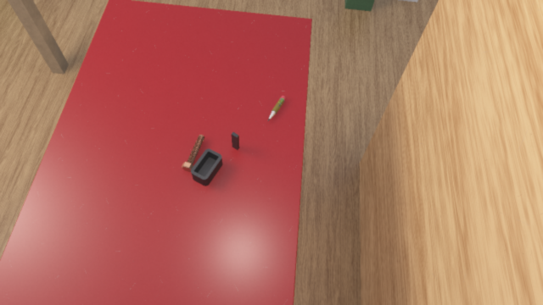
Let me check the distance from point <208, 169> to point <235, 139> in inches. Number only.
3.7
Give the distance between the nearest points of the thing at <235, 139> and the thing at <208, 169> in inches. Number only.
1.9
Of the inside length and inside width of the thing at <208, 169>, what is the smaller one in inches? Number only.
1.2
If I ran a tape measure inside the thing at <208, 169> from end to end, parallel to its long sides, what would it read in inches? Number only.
2.4
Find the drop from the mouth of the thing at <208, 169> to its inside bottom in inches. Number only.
1.1
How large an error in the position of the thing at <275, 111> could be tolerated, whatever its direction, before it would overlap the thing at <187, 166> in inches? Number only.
6.4
